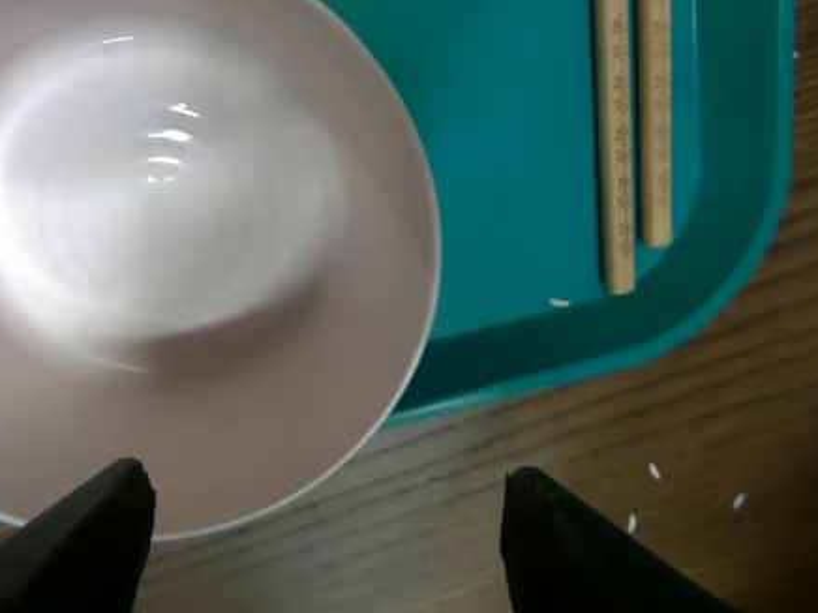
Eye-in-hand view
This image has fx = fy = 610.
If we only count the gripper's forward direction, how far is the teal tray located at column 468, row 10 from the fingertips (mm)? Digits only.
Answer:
93
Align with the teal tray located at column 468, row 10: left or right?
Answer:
right
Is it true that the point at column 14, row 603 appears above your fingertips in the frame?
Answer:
no
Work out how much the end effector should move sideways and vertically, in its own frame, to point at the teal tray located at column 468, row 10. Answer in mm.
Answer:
right: 35, up: 66
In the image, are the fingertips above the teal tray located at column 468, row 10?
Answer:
no
